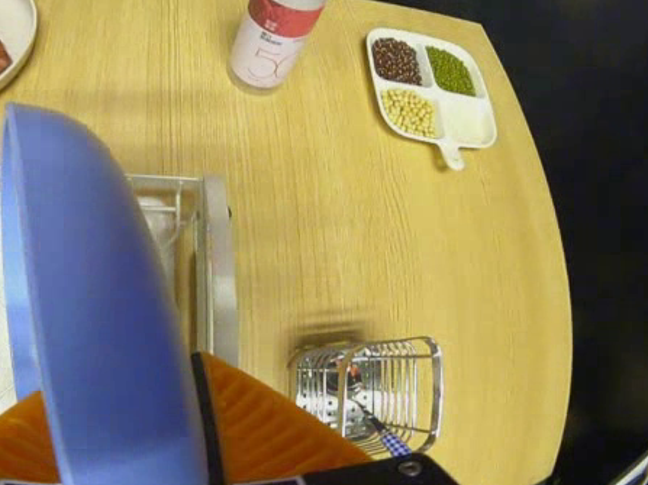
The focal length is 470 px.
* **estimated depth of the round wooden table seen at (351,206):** 41.8 centimetres
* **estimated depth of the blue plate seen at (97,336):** 7.7 centimetres
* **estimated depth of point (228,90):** 39.9 centimetres
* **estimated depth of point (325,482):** 8.2 centimetres
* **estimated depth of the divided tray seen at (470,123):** 48.5 centimetres
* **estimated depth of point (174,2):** 40.1 centimetres
